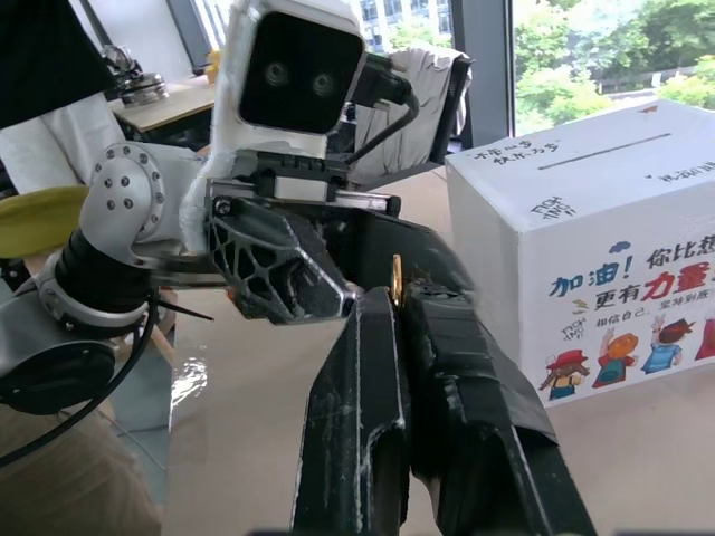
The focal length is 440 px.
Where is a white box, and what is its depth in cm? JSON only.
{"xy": [584, 218], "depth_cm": 25.6}
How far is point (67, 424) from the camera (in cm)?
29.4
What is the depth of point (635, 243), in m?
0.266
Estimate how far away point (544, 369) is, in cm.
30.1
